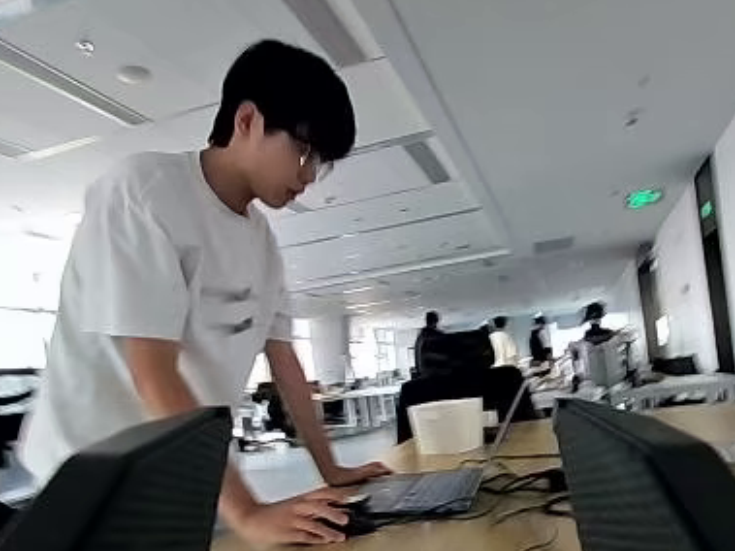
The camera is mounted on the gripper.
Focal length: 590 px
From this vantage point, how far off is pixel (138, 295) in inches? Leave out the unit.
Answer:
33.3
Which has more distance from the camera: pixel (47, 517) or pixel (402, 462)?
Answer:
pixel (402, 462)
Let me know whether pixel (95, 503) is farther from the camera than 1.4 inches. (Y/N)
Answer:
Y
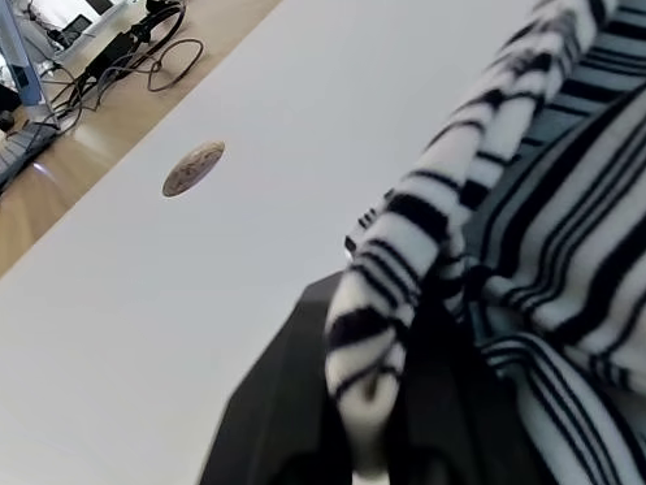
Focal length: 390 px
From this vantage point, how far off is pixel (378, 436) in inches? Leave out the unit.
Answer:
2.3
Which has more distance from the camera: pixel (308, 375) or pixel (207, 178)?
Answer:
pixel (207, 178)
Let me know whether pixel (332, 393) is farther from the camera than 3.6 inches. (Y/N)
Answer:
N
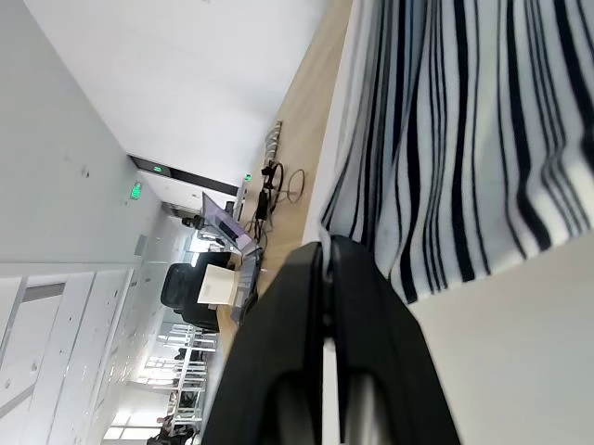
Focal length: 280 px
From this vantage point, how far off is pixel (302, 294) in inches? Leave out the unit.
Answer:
2.6
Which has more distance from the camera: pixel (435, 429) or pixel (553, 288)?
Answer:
pixel (553, 288)
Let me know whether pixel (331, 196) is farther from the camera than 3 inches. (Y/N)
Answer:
Y
